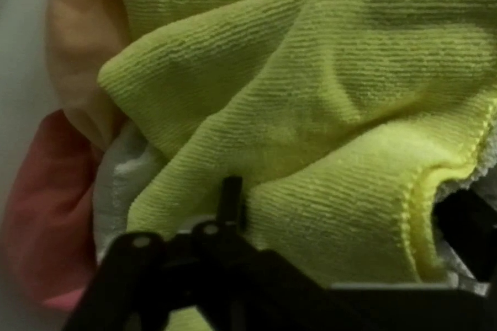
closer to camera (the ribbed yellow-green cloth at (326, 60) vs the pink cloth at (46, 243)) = The ribbed yellow-green cloth.
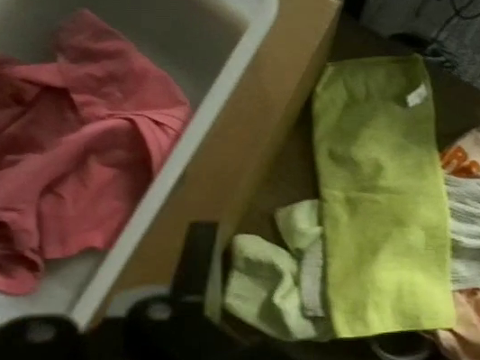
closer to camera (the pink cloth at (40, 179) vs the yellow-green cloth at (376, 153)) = The pink cloth.
